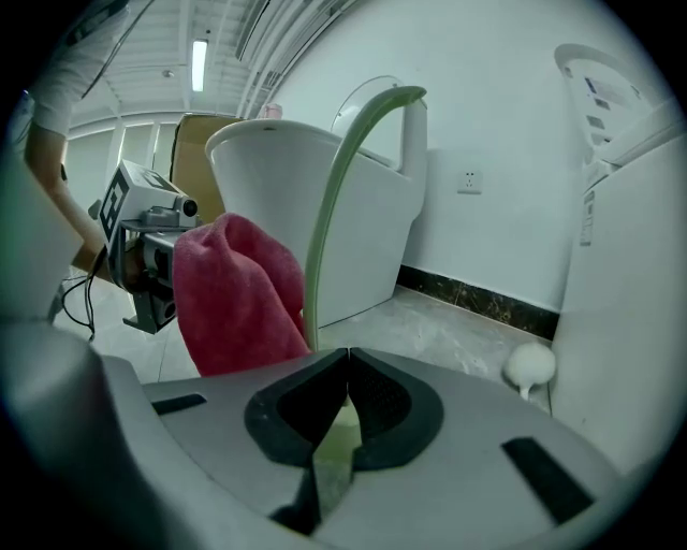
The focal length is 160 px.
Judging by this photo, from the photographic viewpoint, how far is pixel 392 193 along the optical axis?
377mm

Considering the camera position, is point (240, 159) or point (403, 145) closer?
point (240, 159)

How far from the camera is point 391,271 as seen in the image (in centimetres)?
50.8

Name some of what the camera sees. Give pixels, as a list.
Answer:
- brush (332,182)

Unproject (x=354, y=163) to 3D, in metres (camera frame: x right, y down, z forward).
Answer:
(0.014, -0.203, 0.277)

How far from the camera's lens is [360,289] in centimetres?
44.0

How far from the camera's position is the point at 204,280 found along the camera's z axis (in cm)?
8.6

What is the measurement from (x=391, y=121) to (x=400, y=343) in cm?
59.5

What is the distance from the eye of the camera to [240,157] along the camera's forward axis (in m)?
0.20

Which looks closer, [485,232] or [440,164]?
[485,232]

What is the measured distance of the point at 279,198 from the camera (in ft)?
0.77

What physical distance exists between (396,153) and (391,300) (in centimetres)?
47.0

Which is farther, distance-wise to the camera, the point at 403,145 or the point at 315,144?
the point at 403,145

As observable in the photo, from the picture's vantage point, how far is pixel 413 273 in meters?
0.66

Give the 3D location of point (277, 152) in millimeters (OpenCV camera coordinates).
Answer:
(-106, -178, 201)

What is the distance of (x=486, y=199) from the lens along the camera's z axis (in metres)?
0.41

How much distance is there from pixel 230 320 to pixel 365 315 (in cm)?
40.7

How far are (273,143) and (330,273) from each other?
0.872 ft
